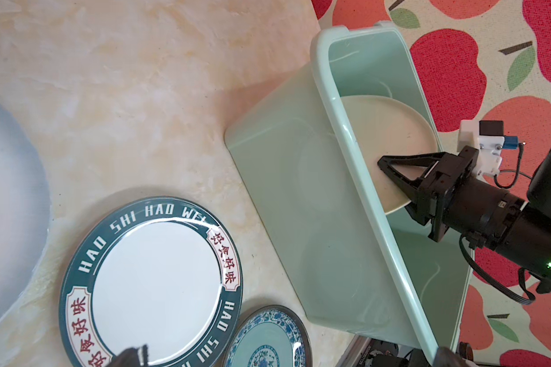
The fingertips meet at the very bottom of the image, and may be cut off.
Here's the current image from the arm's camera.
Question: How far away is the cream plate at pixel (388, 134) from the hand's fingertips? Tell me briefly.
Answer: That's about 336 millimeters.

